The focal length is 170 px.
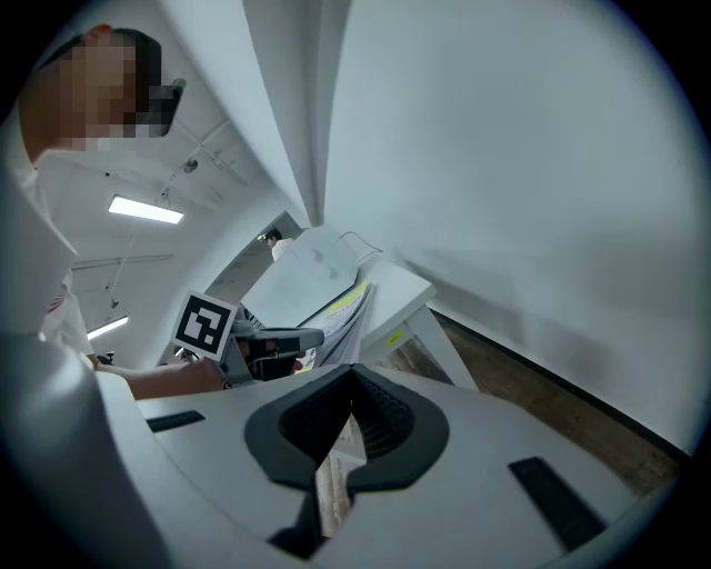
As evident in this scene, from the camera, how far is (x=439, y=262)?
2.367ft

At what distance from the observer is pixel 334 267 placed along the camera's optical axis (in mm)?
557

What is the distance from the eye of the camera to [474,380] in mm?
689

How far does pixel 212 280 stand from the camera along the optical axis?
3.12 m

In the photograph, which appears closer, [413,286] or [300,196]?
[413,286]

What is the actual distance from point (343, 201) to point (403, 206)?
681 mm

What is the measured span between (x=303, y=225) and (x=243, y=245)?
1.35 meters

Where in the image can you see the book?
(344, 316)

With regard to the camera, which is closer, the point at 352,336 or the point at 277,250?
the point at 352,336

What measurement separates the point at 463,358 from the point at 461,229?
78.7cm

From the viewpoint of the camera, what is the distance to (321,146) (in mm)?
744

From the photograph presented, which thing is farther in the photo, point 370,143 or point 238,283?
point 238,283

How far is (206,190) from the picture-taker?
229.8cm

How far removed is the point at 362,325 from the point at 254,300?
0.53 metres

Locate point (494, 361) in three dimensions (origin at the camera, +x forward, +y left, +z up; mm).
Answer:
(675, -748, -414)

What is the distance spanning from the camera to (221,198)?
2847mm

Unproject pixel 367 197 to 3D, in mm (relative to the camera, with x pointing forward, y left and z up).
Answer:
(830, -79, 454)

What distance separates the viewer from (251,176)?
2.79 meters
